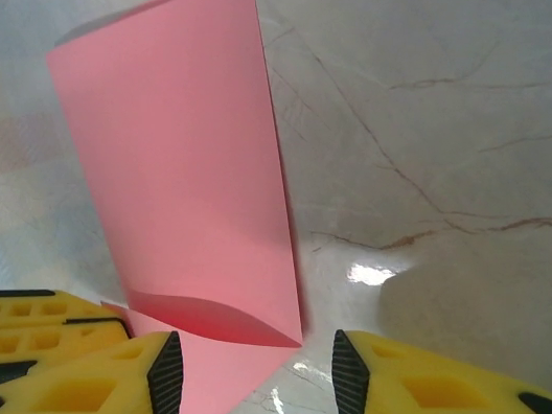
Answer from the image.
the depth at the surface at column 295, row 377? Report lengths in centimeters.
~12.6 centimeters
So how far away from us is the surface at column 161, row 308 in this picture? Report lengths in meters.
~0.168 meters
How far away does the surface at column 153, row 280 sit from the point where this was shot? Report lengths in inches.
~6.5 inches
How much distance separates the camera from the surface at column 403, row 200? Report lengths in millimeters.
~83 millimeters
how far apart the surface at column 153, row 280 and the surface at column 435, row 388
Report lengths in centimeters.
~12.1 centimeters
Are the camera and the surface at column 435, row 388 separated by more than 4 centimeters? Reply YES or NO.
YES
